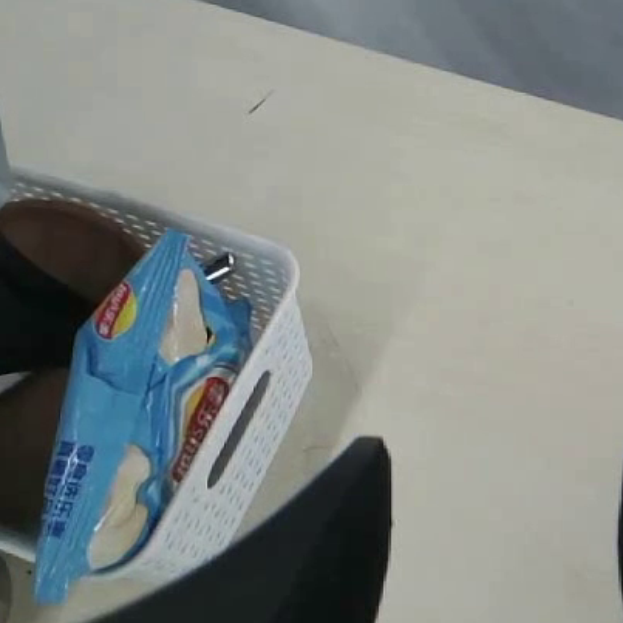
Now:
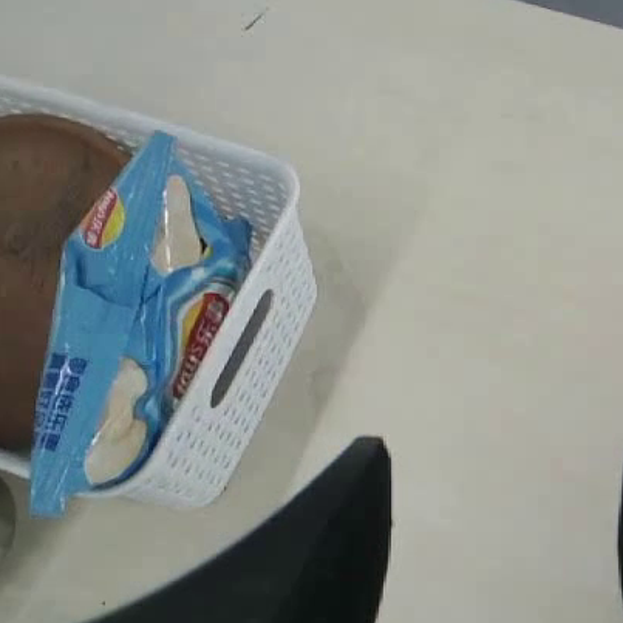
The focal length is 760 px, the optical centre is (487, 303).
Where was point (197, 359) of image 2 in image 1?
[197, 441]
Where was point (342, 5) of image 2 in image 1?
[341, 92]
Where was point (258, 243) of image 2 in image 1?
[259, 325]
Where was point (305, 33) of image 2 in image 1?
[306, 118]
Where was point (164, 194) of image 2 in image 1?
[175, 288]
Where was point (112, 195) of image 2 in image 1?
[125, 288]
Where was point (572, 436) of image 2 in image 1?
[560, 514]
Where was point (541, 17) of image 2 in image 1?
[530, 106]
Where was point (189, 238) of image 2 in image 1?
[196, 329]
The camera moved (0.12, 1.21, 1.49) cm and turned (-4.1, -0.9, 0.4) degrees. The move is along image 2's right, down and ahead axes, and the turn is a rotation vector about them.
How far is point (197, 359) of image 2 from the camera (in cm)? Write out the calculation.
Match in image 1: (197, 441)
Lens distortion: small
Without the rotation = (197, 441) rotated by (4.1, 0.9, -0.4) degrees = (214, 387)
Disparity in y = 387 - 359 = 28 px
Pixels from centre = 387 - 303 = 84 px
Depth = (focal length * move down - pixels from centre * move ahead) / disparity = (760 * 1.21 - 84 * 1.49) / 28 = (919.6 - 125.16) / 28 = 794.44 / 28 = 28.4 cm
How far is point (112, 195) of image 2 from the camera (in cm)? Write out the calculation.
Match in image 1: (125, 288)
Lens distortion: small
Without the rotation = (125, 288) rotated by (4.1, 0.9, -0.4) degrees = (138, 236)
Disparity in y = 236 - 195 = 41 px
Pixels from centre = 236 - 303 = -67 px
Depth = (focal length * move down - pixels from centre * move ahead) / disparity = (760 * 1.21 - (-67) * 1.49) / 41 = (919.6 - (-99.83)) / 41 = 1019.43 / 41 = 24.9 cm
